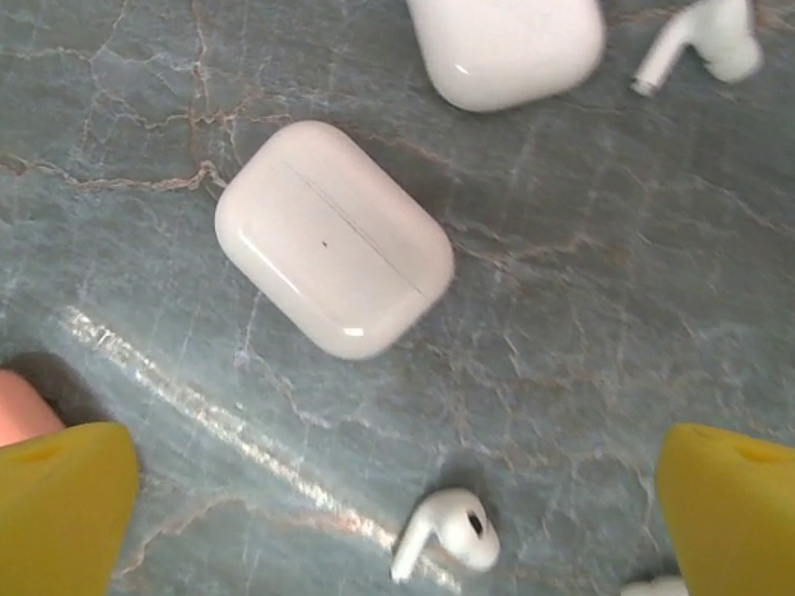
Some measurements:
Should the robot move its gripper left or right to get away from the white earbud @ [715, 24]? left
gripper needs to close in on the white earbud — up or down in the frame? up
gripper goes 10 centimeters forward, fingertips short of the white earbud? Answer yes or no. No
